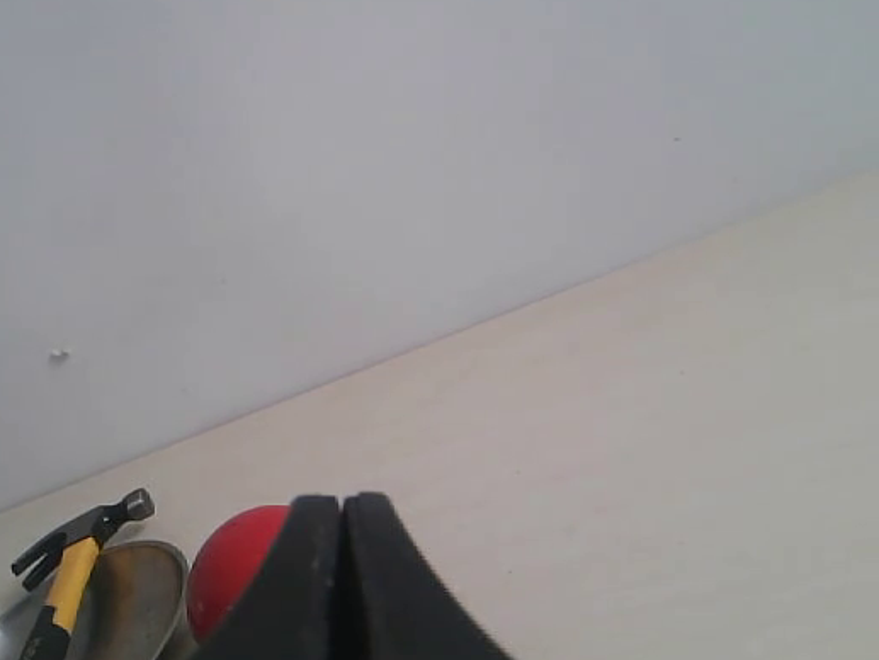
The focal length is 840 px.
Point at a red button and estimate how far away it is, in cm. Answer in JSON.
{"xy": [235, 568], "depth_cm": 43.5}
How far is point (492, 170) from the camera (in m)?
0.635
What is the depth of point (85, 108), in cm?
64.8
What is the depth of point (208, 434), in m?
0.781
